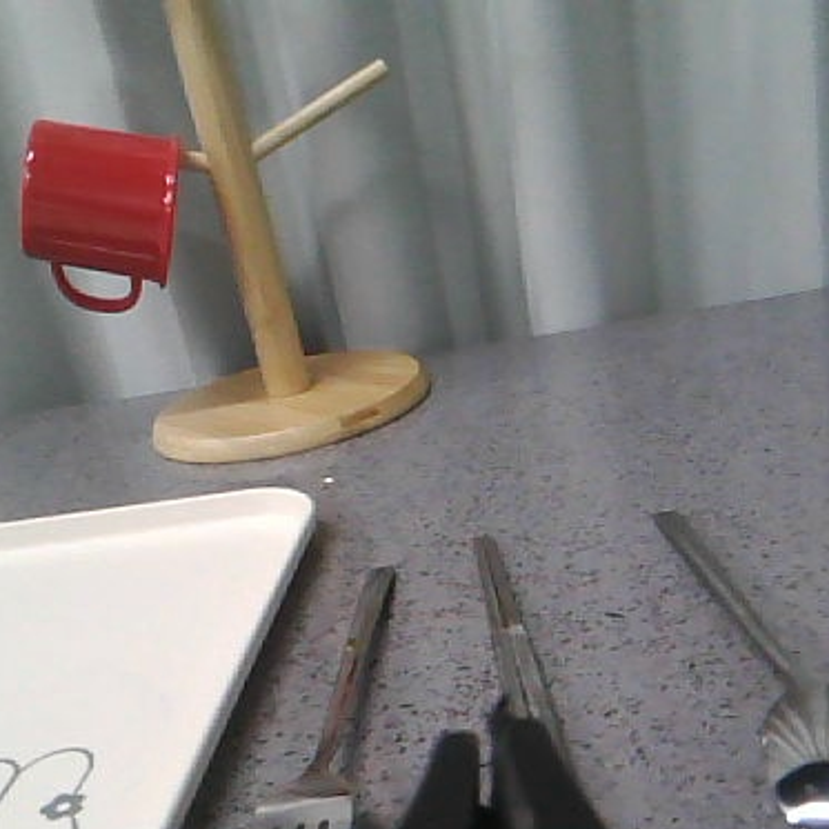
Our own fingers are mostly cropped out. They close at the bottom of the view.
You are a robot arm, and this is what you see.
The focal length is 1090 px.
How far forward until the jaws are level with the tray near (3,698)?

0.209m

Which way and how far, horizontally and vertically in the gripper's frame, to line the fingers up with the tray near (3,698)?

0.154m to the left / 0.110m down

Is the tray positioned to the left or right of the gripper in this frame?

Left

